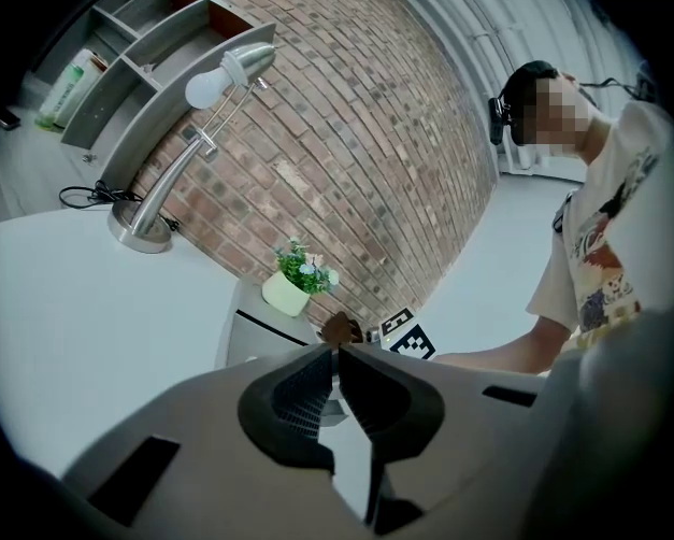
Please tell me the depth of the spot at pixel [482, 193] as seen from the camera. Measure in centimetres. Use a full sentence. The camera sees the spot at pixel [482, 193] at a depth of 92cm.
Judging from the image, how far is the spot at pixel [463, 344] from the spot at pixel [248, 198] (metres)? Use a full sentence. The real-world distance between the spot at pixel [463, 344] and the spot at pixel [248, 198] is approximately 1.15m.
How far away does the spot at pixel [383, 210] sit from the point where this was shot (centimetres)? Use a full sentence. The spot at pixel [383, 210] appears at a camera distance of 61cm.
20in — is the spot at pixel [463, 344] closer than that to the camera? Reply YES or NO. NO
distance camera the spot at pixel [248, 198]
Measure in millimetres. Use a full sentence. From where the picture was taken, the spot at pixel [248, 198] is about 411mm away.
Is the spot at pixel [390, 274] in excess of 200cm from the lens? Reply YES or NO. NO
